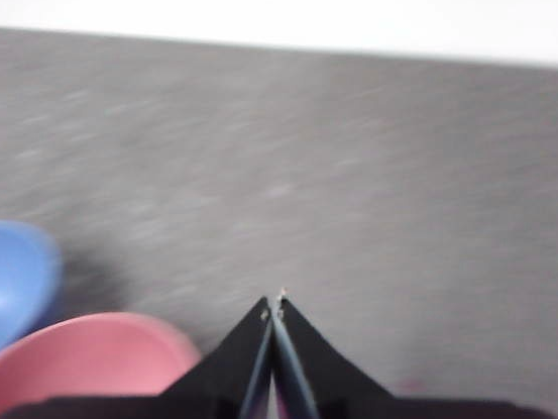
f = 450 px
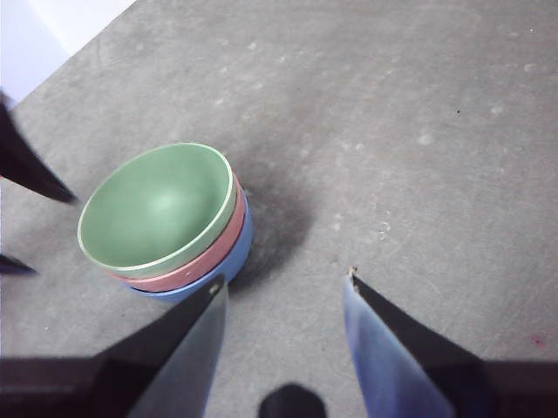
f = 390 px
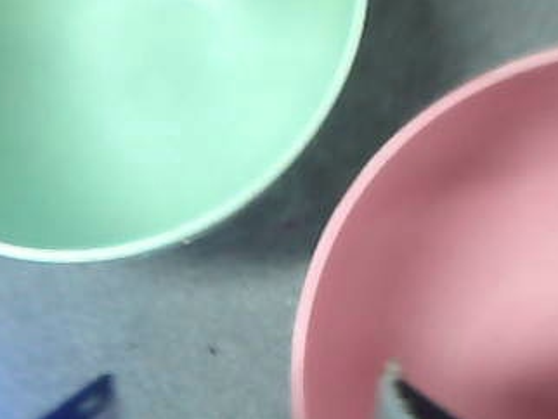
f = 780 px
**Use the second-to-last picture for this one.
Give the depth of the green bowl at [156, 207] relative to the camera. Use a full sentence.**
Measured from the camera, the green bowl at [156, 207] is 44.0 cm away.

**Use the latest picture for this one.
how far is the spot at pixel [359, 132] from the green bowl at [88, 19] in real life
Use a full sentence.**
distance from the green bowl at [88, 19] to the spot at pixel [359, 132] is roughly 10.0 cm

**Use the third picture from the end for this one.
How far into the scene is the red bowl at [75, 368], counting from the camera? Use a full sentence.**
Measured from the camera, the red bowl at [75, 368] is 30.6 cm away.

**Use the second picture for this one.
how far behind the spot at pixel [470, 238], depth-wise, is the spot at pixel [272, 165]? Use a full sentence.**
The range offset of the spot at pixel [272, 165] beyond the spot at pixel [470, 238] is 12.6 cm.

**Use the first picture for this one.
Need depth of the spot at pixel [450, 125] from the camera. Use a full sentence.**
From where the picture was taken, the spot at pixel [450, 125] is about 57.4 cm away.

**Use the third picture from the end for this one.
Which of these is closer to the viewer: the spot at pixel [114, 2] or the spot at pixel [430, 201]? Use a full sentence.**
Between the spot at pixel [114, 2] and the spot at pixel [430, 201], the one more in the foreground is the spot at pixel [430, 201].

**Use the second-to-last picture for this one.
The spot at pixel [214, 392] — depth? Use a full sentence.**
The camera's distance to the spot at pixel [214, 392] comes out to 35.6 cm.

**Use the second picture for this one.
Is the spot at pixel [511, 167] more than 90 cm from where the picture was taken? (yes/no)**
no

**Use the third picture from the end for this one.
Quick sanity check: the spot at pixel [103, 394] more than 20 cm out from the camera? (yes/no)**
yes

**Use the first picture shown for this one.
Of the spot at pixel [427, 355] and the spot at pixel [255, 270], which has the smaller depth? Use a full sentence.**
Comparing the spot at pixel [427, 355] with the spot at pixel [255, 270], the nearer to the camera is the spot at pixel [427, 355].

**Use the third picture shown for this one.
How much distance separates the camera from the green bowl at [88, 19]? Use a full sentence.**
The green bowl at [88, 19] sits 26.7 cm from the camera.

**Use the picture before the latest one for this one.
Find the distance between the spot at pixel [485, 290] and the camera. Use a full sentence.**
The camera's distance to the spot at pixel [485, 290] comes out to 34.5 cm.

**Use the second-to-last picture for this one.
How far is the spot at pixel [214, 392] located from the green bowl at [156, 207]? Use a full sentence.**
The green bowl at [156, 207] lies at a distance from the spot at pixel [214, 392] of about 20.4 cm.

